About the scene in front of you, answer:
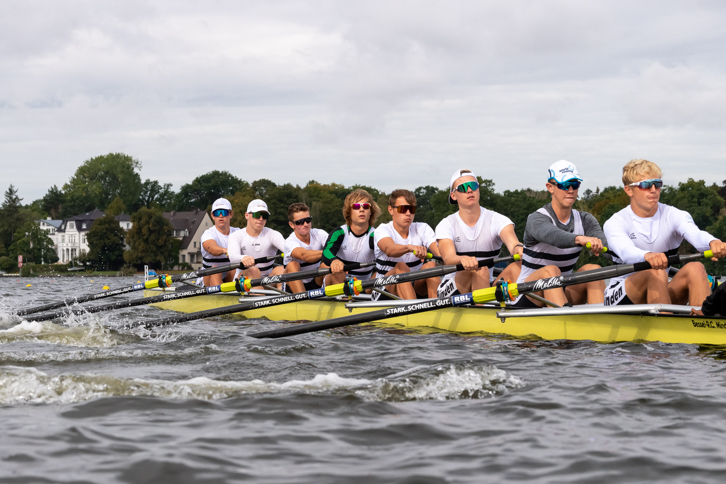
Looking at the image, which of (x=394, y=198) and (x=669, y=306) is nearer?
(x=669, y=306)

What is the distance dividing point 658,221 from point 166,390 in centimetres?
478

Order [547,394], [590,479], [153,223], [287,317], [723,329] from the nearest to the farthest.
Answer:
1. [590,479]
2. [547,394]
3. [723,329]
4. [287,317]
5. [153,223]

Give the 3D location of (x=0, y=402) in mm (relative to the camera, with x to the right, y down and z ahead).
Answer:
(-2229, 984, 4807)

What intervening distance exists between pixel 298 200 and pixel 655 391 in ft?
215

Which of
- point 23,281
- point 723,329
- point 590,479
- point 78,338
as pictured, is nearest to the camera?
point 590,479

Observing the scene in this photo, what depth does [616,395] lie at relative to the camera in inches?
195

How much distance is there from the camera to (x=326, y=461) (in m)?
3.56

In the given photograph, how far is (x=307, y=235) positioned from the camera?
11.9 meters

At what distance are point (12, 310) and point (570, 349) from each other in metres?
10.2

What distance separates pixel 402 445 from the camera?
3830 mm

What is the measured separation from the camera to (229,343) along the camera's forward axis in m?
7.98

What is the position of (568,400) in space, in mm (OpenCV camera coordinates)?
(1238, 959, 4839)

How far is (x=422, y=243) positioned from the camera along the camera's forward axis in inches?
401

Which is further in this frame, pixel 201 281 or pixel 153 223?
pixel 153 223

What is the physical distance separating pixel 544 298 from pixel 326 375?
3.14m

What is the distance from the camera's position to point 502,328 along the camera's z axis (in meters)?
8.24

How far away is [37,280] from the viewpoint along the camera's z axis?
5758 centimetres

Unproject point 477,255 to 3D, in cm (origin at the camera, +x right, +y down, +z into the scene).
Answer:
(128, 15, 893)

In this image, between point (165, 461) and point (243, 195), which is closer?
point (165, 461)

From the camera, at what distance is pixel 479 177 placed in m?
65.9

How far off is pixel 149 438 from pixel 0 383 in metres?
1.80

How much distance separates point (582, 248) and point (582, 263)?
41.3 m
